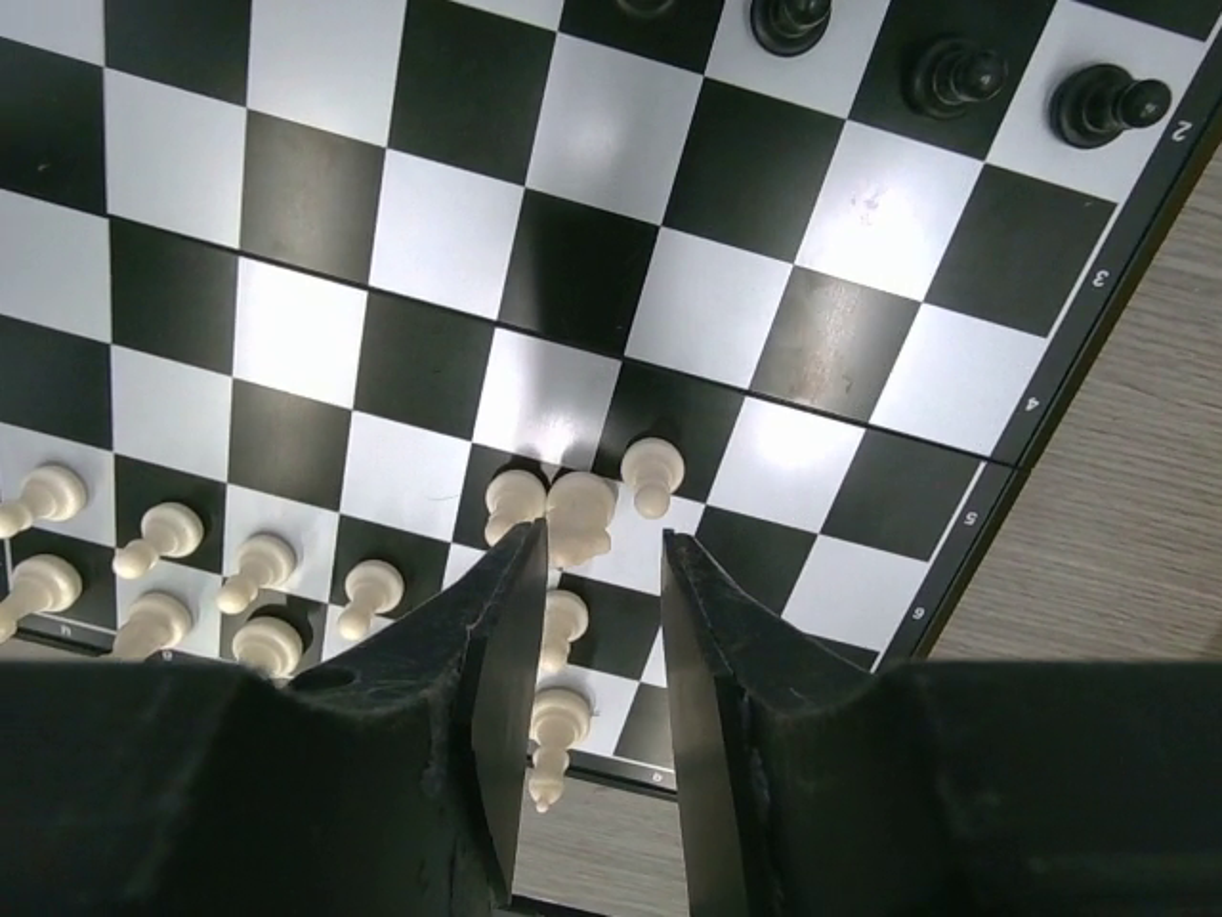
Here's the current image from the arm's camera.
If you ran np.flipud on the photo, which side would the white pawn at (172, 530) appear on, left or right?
left
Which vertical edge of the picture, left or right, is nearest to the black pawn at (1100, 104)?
right
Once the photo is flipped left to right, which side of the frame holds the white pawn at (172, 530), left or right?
right
